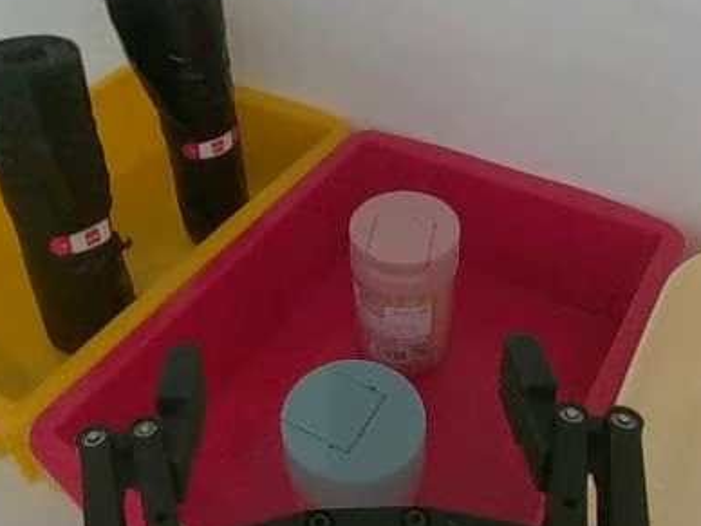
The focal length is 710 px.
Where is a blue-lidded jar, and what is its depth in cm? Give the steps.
Location: (355, 431)
Endpoints: (282, 433), (425, 433)
Size in pixels = 425 - 282 = 143 px
Real size ≈ 4.7 cm
Distance = focal length * real size / size in pixels = 710 * 4.7 / 143 = 23.3 cm
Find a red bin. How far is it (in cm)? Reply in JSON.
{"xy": [593, 237], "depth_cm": 34.8}
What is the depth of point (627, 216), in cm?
33.8
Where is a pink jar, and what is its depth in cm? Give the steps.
Location: (403, 275)
Endpoints: (353, 282), (454, 282)
Size in pixels = 454 - 353 = 101 px
Real size ≈ 4.5 cm
Distance = focal length * real size / size in pixels = 710 * 4.5 / 101 = 31.6 cm
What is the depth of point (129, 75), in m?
0.471
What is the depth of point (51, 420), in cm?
26.2
